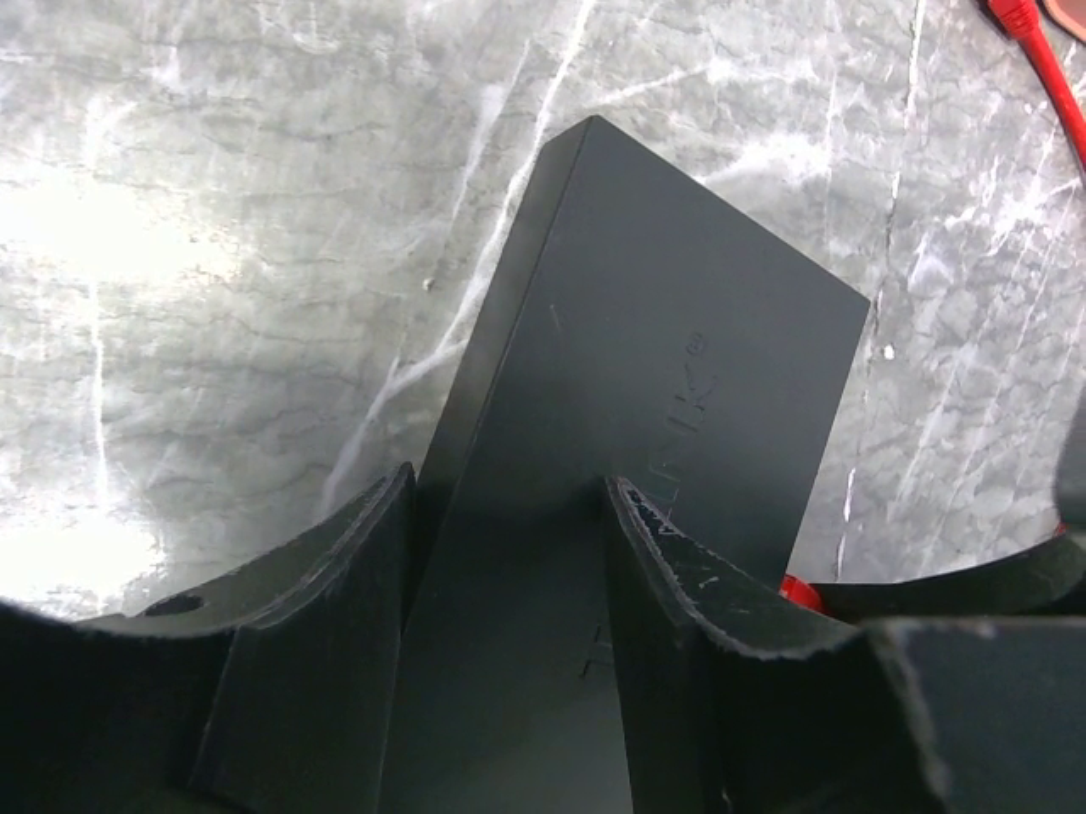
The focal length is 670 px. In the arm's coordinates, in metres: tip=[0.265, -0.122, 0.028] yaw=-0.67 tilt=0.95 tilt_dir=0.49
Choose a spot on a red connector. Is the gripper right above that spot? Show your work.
Red connector: at (1024, 33)
Going straight down, the gripper lands at: (514, 490)
Offset right in the picture: about 0.207 m
Offset up in the picture: about 0.154 m
Picture right, in the arm's axes = (cos(yaw), sin(yaw)) = (cos(-0.67), sin(-0.67)) = (0.784, -0.621)
Picture up, in the arm's axes = (-sin(yaw), cos(yaw)) = (0.621, 0.784)
Move = offset right * picture right + offset up * picture up = 0.207 * (0.784, -0.621) + 0.154 * (0.621, 0.784) = (0.258, -0.008) m
New position = tip + move = (0.265, -0.122) + (0.258, -0.008) = (0.523, -0.130) m
Distance to move = sqrt(0.258^2 + (-0.008)^2) = 0.258 m
Lined up (within 0.02 m)? 0.258 >= 0.02, so no
